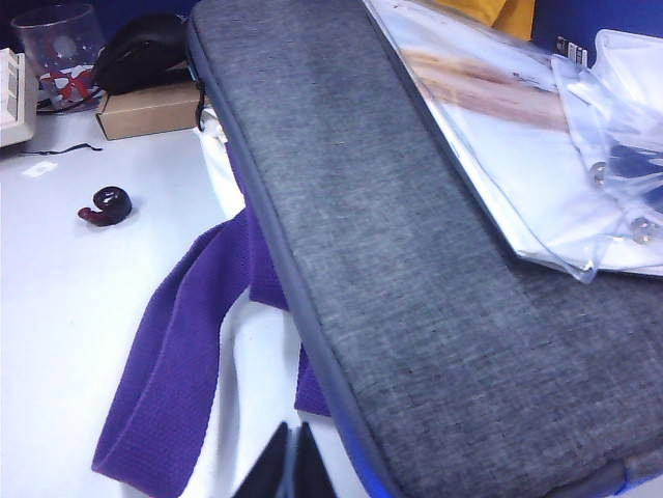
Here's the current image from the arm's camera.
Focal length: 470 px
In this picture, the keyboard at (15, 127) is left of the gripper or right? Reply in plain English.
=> With respect to the fingers, the keyboard at (15, 127) is located on the left.
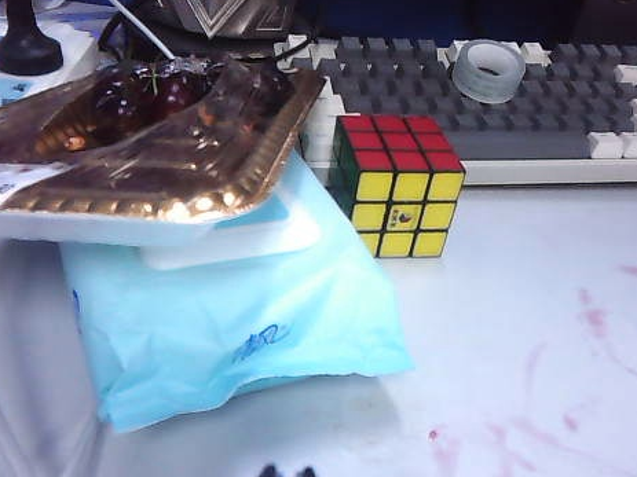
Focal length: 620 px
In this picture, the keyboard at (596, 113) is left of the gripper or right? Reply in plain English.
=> With respect to the fingers, the keyboard at (596, 113) is located on the right.
